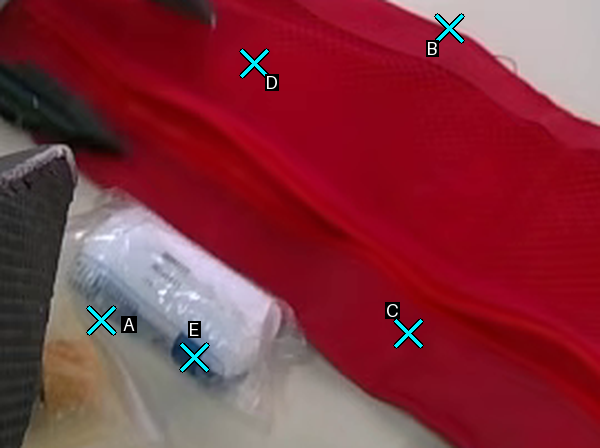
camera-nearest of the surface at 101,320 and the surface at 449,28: The surface at 101,320.
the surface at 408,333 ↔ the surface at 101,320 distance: 9.2 cm.
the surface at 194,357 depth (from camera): 25.4 cm.
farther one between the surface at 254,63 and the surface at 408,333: The surface at 254,63.
